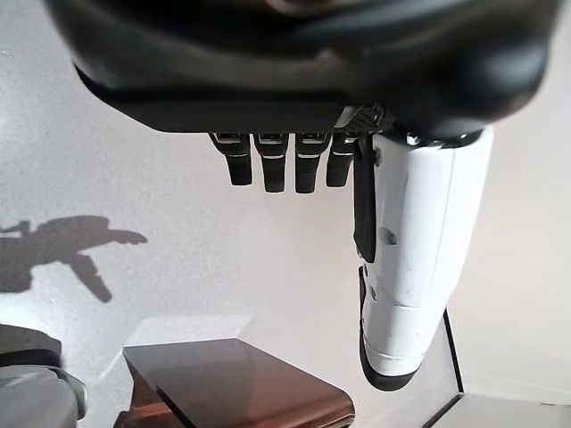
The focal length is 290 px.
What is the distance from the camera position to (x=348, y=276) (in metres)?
1.148

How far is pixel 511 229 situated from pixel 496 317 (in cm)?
44.0

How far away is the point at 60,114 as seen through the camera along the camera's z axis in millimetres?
606

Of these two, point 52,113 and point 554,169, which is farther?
point 554,169

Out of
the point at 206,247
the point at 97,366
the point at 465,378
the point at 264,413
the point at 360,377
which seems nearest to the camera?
the point at 264,413

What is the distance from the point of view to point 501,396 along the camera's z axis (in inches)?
54.93

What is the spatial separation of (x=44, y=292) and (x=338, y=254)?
34.50 inches

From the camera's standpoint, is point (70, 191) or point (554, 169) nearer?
point (70, 191)

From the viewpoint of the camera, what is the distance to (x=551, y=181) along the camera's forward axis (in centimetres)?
119.7

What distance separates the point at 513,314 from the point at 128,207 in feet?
5.376

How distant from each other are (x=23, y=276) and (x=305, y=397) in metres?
0.521

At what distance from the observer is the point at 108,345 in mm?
569

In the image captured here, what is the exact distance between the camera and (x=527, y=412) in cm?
127.3

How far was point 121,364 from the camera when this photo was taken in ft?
1.898

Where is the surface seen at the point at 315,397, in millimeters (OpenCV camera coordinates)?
(31, 282, 442)

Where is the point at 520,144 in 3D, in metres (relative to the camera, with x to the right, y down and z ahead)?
(0.986, -0.288, 1.281)

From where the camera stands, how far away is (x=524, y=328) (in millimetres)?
1337

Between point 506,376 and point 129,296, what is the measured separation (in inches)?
65.72

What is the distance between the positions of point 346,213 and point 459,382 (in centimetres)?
115.7

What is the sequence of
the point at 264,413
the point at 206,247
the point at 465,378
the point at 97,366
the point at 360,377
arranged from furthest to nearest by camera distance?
1. the point at 465,378
2. the point at 360,377
3. the point at 206,247
4. the point at 97,366
5. the point at 264,413

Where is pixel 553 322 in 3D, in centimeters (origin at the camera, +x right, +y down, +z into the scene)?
(110.4, 47.7, 125.0)

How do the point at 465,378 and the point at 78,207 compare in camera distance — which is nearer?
the point at 78,207

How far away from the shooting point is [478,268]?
58.02 inches
